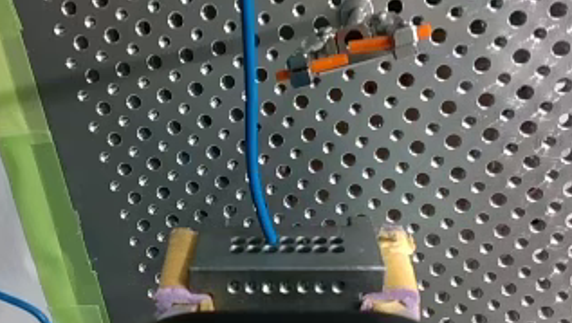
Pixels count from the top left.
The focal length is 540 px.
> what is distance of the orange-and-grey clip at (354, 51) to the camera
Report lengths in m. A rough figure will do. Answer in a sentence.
Seen from the camera, the orange-and-grey clip at (354, 51) lies at a depth of 0.15 m.
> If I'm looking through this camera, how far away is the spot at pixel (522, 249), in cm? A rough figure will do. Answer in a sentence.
The range from the camera to the spot at pixel (522, 249) is 33 cm.
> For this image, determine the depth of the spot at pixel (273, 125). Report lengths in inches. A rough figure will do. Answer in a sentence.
The spot at pixel (273, 125) sits 13 in from the camera.
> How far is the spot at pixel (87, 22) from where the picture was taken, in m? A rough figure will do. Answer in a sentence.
The depth of the spot at pixel (87, 22) is 0.32 m.
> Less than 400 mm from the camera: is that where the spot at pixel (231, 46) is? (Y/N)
Y
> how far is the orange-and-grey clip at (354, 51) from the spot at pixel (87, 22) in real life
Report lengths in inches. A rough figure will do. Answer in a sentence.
Going straight from the spot at pixel (87, 22) to the orange-and-grey clip at (354, 51) covers 9 in.
